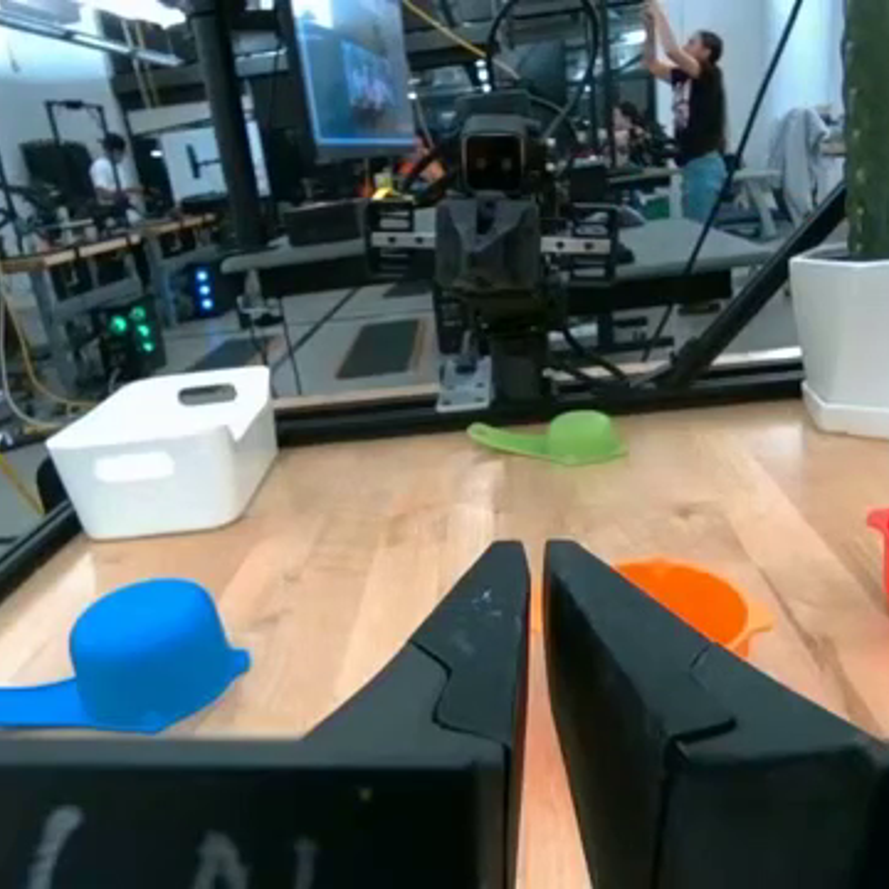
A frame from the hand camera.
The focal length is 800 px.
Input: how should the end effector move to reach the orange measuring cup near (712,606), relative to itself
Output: 4.0 inches right, 5.0 inches down, 8.3 inches forward
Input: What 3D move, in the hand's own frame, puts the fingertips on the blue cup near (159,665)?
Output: 6.1 inches left, 6.8 inches down, 9.0 inches forward
